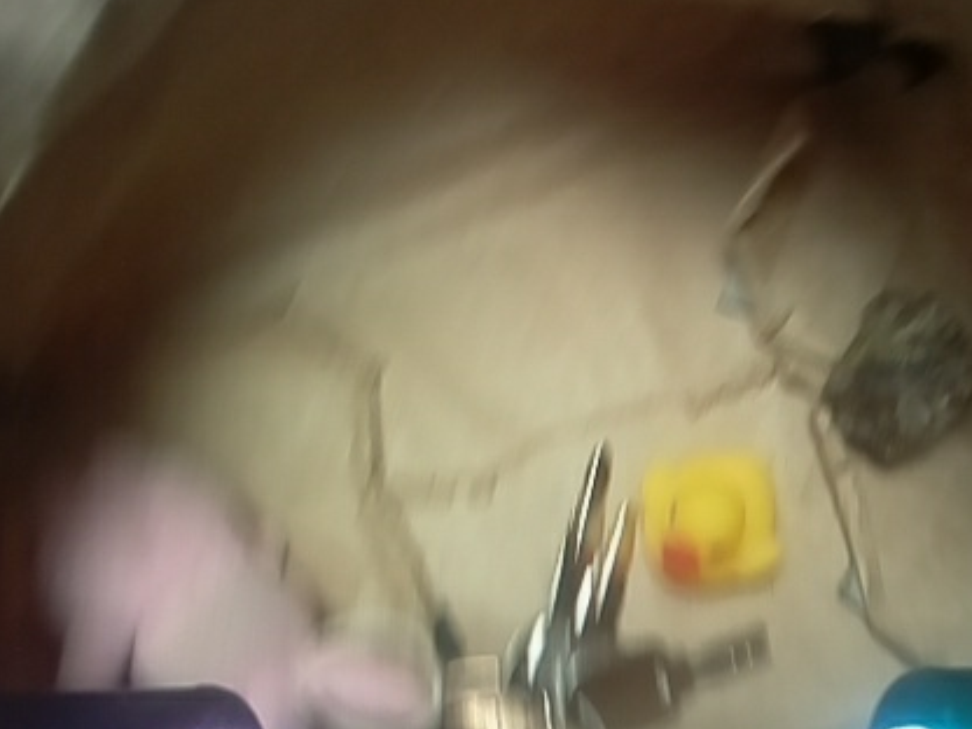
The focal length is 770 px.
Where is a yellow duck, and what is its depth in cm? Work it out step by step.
Pixel: (713, 519)
Opposite edges: (700, 451), (719, 590)
Span in pixels = sqrt((719 - 700)^2 + (590 - 451)^2) = 140 px
Real span: about 3.3 cm
Depth = focal length * real span / span in pixels = 770 * 3.3 / 140 = 18.1 cm
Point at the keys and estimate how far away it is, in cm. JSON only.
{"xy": [568, 643], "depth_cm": 18.6}
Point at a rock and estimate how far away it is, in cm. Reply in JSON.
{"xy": [907, 375], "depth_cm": 16.8}
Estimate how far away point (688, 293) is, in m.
0.198
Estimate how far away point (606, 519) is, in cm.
19.0
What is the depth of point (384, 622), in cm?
18.2
